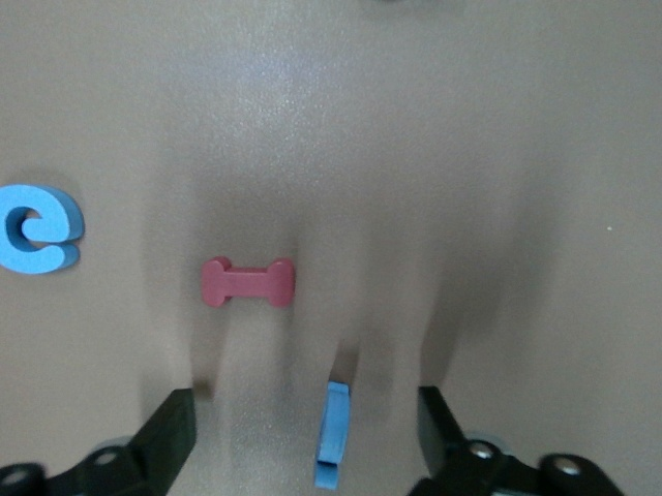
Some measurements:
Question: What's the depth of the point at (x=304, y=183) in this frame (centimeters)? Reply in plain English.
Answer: Seen from the camera, the point at (x=304, y=183) lies at a depth of 14 cm.

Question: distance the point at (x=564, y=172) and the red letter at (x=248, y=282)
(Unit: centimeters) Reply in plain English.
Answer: The point at (x=564, y=172) and the red letter at (x=248, y=282) sit about 12 cm from each other.

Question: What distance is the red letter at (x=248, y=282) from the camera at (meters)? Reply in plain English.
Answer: In camera coordinates, the red letter at (x=248, y=282) has a depth of 0.14 m.

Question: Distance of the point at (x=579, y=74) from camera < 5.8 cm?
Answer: No

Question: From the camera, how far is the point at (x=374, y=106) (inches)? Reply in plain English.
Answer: From the lens, the point at (x=374, y=106) is about 6 in away.

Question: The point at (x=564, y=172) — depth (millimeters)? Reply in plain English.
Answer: Measured from the camera, the point at (x=564, y=172) is 144 mm away.

